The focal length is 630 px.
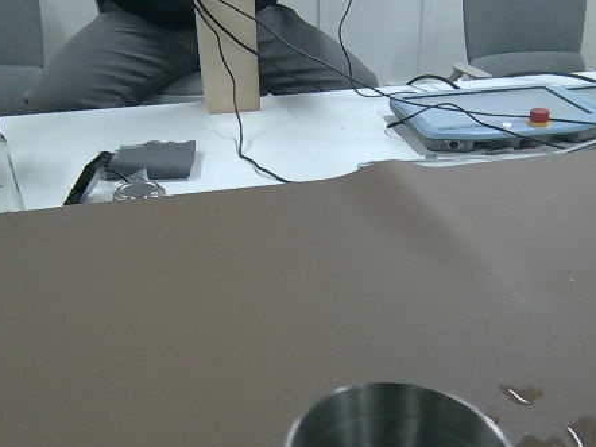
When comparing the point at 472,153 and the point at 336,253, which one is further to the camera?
the point at 472,153

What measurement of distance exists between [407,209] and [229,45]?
0.681 m

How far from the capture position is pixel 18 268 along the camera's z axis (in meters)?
0.430

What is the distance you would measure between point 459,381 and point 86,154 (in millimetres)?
756

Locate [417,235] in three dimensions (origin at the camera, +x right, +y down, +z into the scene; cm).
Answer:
(8.8, 0.9, 46.3)

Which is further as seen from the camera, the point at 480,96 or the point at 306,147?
the point at 480,96

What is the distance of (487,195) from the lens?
528 mm

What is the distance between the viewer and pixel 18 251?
45.2 cm

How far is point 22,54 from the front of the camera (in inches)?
79.92

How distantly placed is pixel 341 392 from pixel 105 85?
1.220 metres

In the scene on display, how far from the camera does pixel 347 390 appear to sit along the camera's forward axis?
0.468 feet

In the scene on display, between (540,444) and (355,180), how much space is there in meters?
0.316

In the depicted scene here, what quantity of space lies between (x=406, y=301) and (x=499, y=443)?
0.259 metres

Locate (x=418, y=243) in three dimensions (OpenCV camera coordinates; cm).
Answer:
(8.7, 1.5, 45.3)

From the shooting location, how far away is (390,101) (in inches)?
42.53

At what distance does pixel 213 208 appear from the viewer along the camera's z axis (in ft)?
1.687

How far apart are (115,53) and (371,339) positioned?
1098 mm

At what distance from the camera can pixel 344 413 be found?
0.469 feet

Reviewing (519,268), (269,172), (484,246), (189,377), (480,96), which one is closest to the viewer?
(189,377)

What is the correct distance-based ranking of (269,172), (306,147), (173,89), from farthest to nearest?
(173,89), (306,147), (269,172)

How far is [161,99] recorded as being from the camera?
1.376m

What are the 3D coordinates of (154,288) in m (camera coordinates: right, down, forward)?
(-0.092, 0.042, 0.404)
